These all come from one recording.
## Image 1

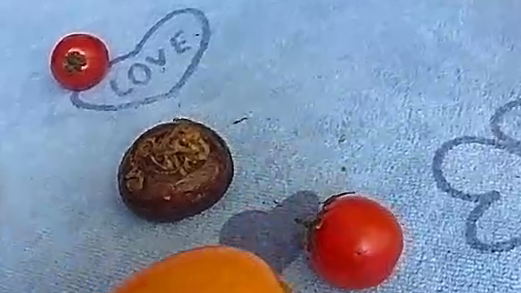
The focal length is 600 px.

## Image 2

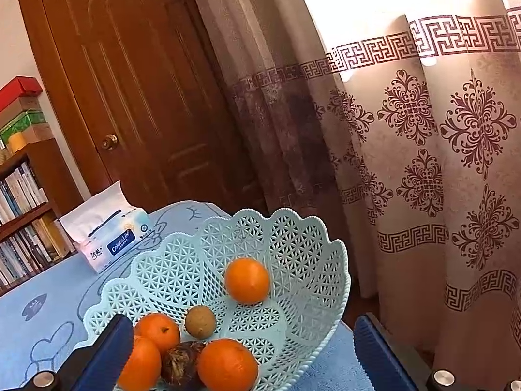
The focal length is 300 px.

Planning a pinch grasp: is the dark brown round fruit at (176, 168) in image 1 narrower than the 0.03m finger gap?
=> no
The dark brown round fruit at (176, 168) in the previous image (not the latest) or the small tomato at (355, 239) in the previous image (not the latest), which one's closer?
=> The nearer one is the small tomato.
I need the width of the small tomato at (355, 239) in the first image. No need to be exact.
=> It's about 0.03m across.
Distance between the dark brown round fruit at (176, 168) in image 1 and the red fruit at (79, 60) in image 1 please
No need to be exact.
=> My estimate is 0.10m.
